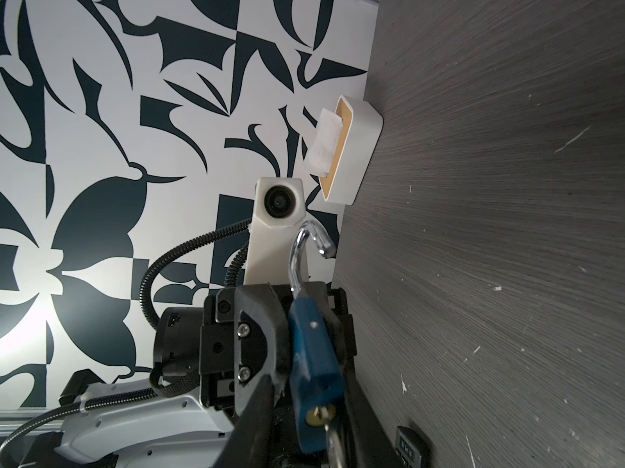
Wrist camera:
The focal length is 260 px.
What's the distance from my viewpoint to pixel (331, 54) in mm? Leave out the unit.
619
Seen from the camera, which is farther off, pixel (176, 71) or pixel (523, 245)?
pixel (176, 71)
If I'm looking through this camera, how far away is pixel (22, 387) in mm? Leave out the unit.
579
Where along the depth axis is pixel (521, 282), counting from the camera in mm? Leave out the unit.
213
